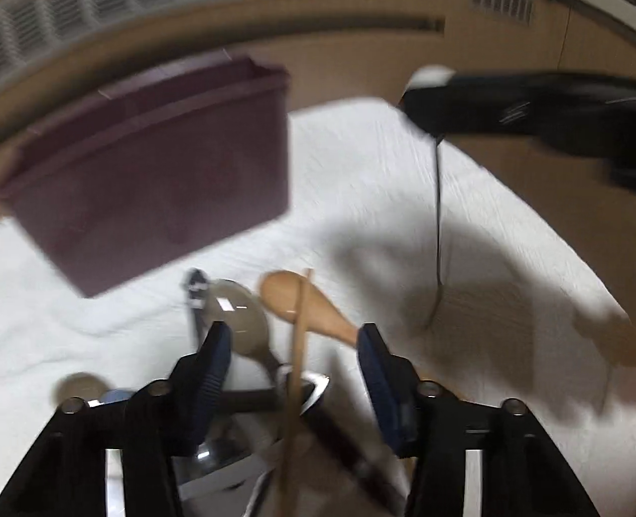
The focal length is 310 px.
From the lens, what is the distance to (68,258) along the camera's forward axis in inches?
5.42

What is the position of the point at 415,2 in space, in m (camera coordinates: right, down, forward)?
(0.128, -0.307, 0.266)

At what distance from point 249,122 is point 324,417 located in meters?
0.153

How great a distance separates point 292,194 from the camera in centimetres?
23.2

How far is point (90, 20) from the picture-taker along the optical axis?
134 millimetres

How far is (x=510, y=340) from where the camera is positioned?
0.531ft

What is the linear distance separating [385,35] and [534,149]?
1.880 ft

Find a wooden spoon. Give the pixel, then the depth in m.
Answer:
(307, 309), 0.169 m

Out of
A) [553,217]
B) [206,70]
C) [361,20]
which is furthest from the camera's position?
[553,217]

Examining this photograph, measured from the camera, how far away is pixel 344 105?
1.069ft

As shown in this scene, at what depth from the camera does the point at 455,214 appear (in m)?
0.226

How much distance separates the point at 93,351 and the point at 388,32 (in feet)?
1.374

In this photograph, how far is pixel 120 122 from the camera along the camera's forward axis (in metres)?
0.162

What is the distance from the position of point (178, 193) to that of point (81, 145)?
6.2 centimetres

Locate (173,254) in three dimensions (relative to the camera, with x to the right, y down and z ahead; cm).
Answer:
(-9.3, -0.2, 18.5)

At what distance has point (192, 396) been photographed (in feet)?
0.242

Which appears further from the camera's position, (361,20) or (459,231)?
(361,20)

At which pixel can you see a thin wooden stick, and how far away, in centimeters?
[298, 359], 14.9 centimeters

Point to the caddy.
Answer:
(161,189)
